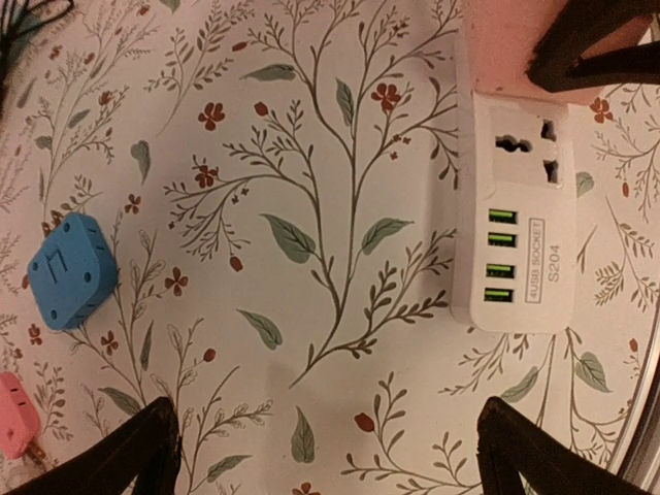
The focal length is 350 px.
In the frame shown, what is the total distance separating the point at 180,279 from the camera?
173mm

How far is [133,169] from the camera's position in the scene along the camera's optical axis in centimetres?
18.5

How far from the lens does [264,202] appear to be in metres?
0.172

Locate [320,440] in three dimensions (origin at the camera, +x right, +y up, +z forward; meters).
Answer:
(-0.003, -0.099, 0.156)

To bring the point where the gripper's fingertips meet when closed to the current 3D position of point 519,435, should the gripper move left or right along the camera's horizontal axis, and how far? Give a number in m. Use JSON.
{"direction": "right", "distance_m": 0.048}

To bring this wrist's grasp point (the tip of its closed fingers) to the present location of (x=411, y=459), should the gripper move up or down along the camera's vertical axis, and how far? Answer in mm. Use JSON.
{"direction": "down", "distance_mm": 56}

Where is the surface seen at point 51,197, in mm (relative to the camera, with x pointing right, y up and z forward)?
(-193, 31, 193)

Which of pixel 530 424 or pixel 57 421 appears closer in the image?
pixel 530 424

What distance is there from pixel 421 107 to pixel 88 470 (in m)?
0.192

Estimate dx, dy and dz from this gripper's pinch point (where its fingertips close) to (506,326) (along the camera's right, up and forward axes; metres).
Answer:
(0.070, 0.019, 0.031)

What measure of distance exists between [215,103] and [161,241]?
0.272ft

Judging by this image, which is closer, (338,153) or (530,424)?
(530,424)

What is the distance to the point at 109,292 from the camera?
0.576 feet

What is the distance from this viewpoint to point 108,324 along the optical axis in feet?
0.580

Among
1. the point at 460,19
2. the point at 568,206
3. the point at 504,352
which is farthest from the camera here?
the point at 460,19

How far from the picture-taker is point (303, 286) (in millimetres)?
165

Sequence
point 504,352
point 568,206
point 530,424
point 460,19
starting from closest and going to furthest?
point 530,424 → point 568,206 → point 504,352 → point 460,19

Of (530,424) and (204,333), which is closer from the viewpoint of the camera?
(530,424)

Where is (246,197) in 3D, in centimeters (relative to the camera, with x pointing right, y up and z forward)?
(-4.0, 2.2, 17.3)

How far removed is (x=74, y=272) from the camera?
0.166 m

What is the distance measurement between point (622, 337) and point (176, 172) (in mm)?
264

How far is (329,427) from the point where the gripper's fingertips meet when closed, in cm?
7.4

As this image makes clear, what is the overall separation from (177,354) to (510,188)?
179 millimetres

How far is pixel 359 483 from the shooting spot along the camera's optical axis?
0.494 feet

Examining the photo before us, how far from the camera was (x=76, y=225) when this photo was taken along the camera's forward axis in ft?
0.554

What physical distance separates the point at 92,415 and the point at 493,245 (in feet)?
0.808

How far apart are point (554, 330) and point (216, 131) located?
0.626ft
